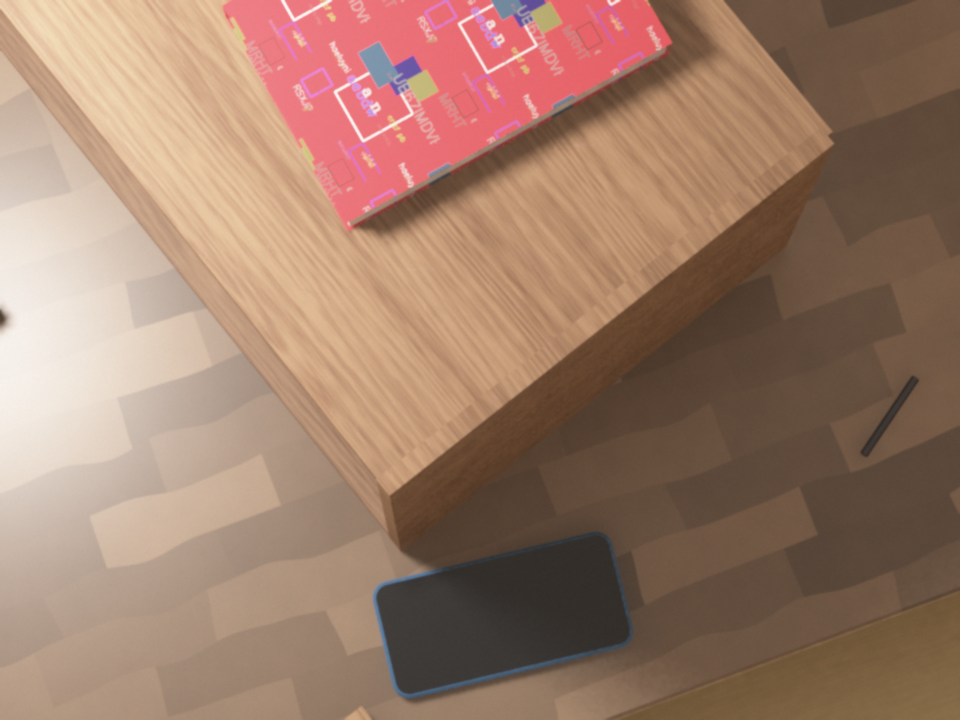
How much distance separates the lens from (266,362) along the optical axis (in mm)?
2100

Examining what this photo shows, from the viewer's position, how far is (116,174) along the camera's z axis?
2117mm

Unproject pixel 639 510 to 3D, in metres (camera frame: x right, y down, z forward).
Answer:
(0.095, 0.090, 2.097)

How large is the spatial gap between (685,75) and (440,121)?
0.133 metres

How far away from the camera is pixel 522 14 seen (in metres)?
1.827

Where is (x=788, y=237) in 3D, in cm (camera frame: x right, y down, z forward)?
(18.3, -7.3, 208.7)

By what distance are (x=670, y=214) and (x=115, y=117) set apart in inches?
11.58

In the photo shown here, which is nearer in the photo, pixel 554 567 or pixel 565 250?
pixel 565 250

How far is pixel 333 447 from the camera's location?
6.863 ft

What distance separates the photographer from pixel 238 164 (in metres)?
1.838

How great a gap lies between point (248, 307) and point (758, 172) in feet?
0.901

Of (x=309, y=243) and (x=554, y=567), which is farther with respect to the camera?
(x=554, y=567)

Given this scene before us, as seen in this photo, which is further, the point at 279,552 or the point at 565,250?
the point at 279,552

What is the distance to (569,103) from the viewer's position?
1.838 m

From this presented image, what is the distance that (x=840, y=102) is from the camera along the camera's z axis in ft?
7.008

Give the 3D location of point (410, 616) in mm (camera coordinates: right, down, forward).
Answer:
(-41, 151, 2079)

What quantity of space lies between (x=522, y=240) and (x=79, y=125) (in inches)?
15.73

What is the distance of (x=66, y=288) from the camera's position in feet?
6.948

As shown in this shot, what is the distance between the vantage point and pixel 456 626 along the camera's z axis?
6.818 feet

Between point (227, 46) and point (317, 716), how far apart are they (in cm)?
44.1

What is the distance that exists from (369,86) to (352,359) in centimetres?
14.1
